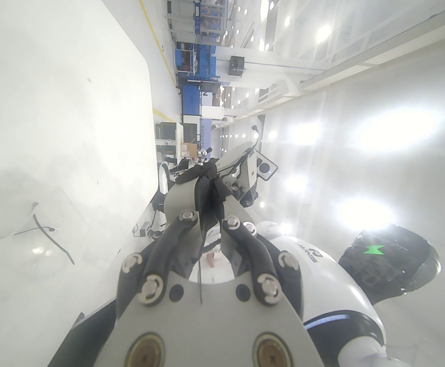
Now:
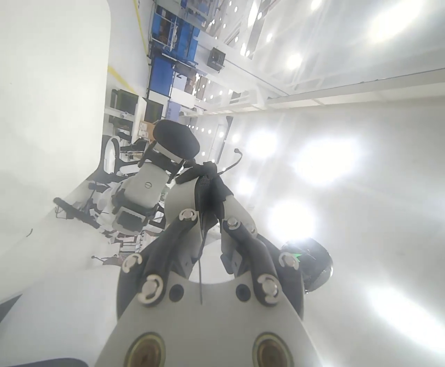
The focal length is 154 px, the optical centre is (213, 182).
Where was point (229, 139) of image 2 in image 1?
[266, 137]
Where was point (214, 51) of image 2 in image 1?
[233, 59]
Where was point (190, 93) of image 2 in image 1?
[218, 105]
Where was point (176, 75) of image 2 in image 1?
[203, 94]
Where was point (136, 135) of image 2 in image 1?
[180, 156]
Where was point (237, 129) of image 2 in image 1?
[272, 125]
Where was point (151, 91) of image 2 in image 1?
[184, 116]
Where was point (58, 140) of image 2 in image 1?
[131, 172]
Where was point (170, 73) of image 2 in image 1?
[197, 94]
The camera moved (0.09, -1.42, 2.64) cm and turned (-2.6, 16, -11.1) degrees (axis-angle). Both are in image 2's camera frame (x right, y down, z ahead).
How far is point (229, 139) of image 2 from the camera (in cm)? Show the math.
Same point in image 1: (266, 137)
Lens distortion: small
With the camera's turn undone = (266, 137) rotated by (2.6, -16, 11.1) degrees = (229, 139)
Parallax in x = 229 - 229 = 0 px, too small to triangulate
Depth by eye: about 648.8 cm
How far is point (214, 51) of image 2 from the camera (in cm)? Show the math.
Same point in image 1: (233, 59)
Lens distortion: small
With the camera's turn undone = (233, 59) rotated by (2.6, -16, 11.1) degrees = (215, 52)
Parallax in x = 215 - 214 = 1 px, too small to triangulate
Depth by eye: about 428.5 cm
